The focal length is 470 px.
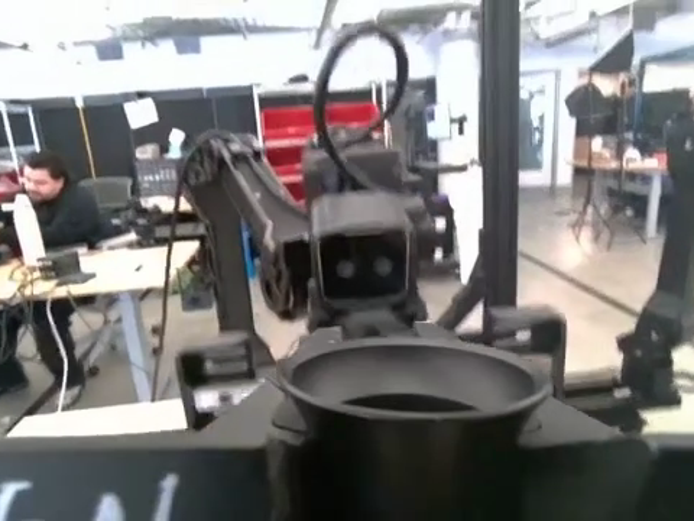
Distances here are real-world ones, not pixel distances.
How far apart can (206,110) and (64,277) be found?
305.2 cm

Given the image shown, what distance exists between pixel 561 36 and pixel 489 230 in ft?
16.54

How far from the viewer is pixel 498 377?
0.254 ft

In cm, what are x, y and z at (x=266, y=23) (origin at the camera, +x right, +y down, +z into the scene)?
(-79.4, -233.1, 459.6)

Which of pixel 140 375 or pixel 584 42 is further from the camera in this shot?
pixel 584 42

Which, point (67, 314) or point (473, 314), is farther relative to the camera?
point (67, 314)

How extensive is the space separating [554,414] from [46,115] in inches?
207.70

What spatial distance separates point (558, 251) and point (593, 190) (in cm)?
88.6

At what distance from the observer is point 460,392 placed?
7.9 cm

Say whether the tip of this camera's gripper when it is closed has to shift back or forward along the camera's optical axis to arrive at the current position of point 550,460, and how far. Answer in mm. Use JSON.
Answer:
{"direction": "back", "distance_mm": 55}

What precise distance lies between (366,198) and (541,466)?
0.19 metres

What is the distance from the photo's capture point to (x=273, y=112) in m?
4.20

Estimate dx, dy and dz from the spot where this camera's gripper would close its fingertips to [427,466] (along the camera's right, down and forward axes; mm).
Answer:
(3, 7, -49)

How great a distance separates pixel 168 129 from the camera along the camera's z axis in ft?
14.73

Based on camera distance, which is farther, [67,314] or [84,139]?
[84,139]

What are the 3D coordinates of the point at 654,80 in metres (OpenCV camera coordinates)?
(3.010, -1.764, 4.614)

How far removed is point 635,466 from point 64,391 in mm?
2708

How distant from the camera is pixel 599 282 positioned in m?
3.60

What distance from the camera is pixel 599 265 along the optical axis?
3.98m

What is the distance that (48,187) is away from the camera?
2.21 meters

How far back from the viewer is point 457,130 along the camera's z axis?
3.89 m

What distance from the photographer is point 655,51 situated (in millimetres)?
4577

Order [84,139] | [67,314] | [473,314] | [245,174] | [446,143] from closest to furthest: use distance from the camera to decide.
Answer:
[245,174] < [473,314] < [67,314] < [446,143] < [84,139]

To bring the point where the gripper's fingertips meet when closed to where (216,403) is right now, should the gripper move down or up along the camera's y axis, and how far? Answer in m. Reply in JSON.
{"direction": "down", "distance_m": 0.049}

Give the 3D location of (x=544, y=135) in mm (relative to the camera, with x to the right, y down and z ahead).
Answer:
(2040, -1293, 4872)

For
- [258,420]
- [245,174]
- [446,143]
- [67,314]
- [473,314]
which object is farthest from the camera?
[446,143]

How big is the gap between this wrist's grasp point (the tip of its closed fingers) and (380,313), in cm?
12.4
